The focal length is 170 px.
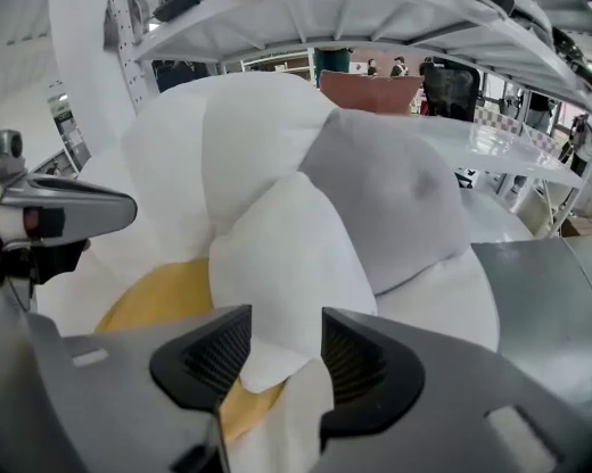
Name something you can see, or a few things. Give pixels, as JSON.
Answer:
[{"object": "long white tabletop", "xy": [488, 143]}, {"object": "black office chair", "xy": [445, 86]}]

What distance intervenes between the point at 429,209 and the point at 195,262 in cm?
41.9

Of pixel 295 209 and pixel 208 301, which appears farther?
pixel 208 301

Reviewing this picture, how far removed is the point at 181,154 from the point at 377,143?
0.322 m

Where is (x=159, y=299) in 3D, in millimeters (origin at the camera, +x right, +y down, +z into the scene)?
(-262, 127, 270)

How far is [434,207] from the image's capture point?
0.548 feet

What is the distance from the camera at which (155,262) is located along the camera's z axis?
1.043 ft

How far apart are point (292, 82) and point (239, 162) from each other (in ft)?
0.546

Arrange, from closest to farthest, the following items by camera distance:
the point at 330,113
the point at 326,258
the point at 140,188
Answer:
the point at 326,258, the point at 330,113, the point at 140,188

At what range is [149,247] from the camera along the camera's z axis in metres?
0.305

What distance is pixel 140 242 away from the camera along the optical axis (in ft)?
0.961

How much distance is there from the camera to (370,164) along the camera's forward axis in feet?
0.607

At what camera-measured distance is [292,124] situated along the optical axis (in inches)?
8.92

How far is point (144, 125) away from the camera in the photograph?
0.239 m

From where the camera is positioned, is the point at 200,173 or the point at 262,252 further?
the point at 200,173

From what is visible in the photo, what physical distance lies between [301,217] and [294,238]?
0.023 meters

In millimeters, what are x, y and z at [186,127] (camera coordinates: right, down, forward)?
(-201, -199, 246)

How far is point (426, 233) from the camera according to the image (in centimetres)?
17.1
